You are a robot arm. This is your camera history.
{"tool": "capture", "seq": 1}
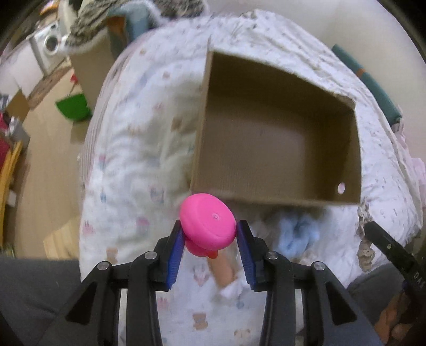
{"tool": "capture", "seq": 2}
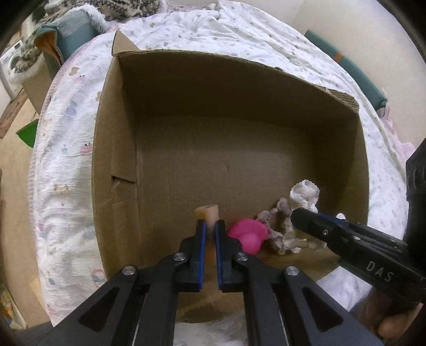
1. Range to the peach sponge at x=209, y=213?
That's 11.9 centimetres.
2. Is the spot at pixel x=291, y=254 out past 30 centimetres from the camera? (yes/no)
no
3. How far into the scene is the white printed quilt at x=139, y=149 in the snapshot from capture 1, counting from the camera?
25.0 centimetres, roughly.
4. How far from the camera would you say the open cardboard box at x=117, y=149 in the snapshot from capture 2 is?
10.4 centimetres or so.
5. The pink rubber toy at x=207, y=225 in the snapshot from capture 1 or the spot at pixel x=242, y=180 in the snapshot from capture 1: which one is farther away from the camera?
the spot at pixel x=242, y=180 in the snapshot from capture 1
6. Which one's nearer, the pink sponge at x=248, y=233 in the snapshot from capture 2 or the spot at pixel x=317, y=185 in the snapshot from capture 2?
The pink sponge at x=248, y=233 in the snapshot from capture 2 is closest.
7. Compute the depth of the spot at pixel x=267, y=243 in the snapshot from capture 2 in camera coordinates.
The depth is 19.1 centimetres.
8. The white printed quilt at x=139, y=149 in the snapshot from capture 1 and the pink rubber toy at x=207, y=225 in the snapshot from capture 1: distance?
Straight line: 20.4 centimetres.
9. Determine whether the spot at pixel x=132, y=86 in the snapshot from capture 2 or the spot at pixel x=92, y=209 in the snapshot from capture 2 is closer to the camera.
The spot at pixel x=132, y=86 in the snapshot from capture 2.
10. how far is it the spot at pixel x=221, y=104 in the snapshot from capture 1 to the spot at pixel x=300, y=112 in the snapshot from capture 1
~16.6 centimetres
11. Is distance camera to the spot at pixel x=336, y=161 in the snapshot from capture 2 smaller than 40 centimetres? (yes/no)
yes
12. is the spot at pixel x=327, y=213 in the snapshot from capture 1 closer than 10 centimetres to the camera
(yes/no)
no
